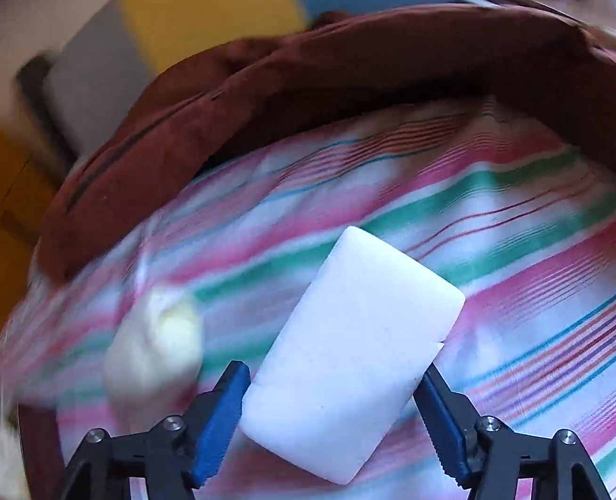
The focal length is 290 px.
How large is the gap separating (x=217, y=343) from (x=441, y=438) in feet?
0.42

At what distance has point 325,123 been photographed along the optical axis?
0.22 m

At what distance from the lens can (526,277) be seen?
0.388ft

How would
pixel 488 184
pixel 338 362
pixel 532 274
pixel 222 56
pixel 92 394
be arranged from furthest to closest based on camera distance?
pixel 222 56
pixel 92 394
pixel 488 184
pixel 532 274
pixel 338 362

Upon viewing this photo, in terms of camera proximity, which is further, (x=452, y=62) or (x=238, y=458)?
(x=452, y=62)

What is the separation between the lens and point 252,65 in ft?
0.64

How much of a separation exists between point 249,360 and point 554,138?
0.26 m

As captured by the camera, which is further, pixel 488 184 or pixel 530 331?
pixel 488 184

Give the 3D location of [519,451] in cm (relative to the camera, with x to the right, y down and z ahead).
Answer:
(5.7, 5.3, 4.8)

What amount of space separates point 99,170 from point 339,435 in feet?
0.88

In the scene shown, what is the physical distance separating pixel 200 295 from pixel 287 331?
0.10 meters

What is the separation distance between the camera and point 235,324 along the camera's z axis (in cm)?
15.7

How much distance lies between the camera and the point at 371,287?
10.1 centimetres

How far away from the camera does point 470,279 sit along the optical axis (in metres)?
0.13

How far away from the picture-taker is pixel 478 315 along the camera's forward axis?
11.9 centimetres

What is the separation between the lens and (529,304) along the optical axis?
11.2 cm

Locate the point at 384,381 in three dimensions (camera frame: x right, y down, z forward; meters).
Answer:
(0.027, 0.047, 0.094)

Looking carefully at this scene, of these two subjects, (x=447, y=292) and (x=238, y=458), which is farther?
(x=238, y=458)

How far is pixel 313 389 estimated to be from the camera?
0.10m

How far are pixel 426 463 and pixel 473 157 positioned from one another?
172mm

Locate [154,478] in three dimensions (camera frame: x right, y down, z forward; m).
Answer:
(-0.039, 0.053, 0.046)

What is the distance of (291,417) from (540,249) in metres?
0.15

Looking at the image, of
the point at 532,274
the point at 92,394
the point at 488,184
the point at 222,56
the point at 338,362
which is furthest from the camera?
the point at 222,56
